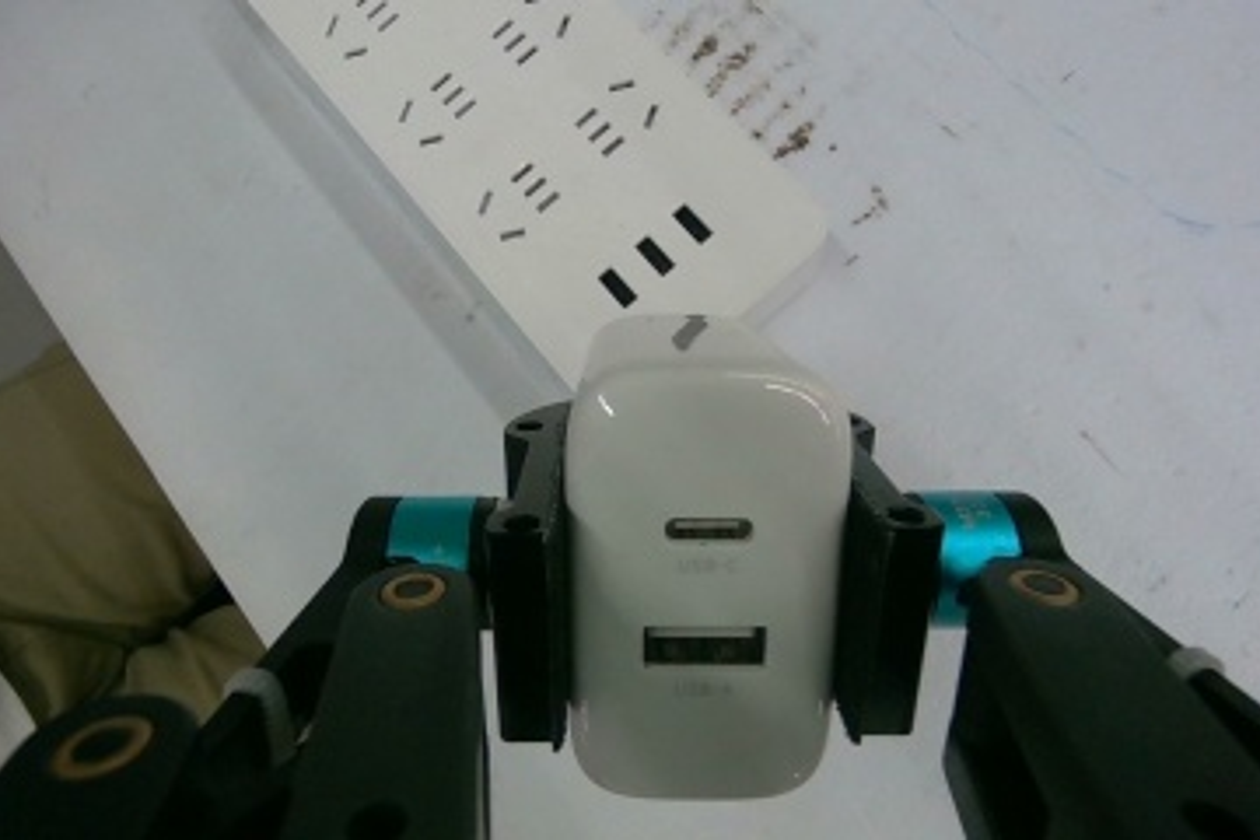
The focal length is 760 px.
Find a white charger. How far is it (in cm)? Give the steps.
Pixel: (708, 428)
Endpoints: (572, 556), (838, 556)
Size in the image = 838 − 572 = 266 px
Physical size ≈ 3.0 cm
Distance from the camera = focal length × physical size / size in the image = 760 × 3.0 / 266 = 8.6 cm
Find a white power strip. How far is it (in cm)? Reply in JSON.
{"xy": [603, 197], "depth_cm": 22.1}
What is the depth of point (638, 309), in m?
0.215
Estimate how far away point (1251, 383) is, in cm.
21.3
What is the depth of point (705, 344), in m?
0.090
